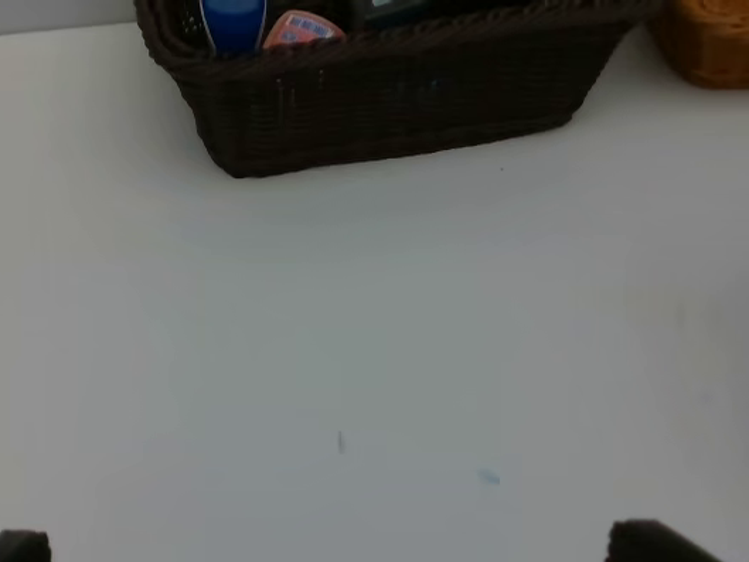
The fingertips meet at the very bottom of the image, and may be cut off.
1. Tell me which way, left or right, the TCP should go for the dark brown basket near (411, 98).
right
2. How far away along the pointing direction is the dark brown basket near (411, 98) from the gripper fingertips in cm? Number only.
37.8
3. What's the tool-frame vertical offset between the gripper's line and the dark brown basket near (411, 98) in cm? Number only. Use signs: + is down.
-1.6
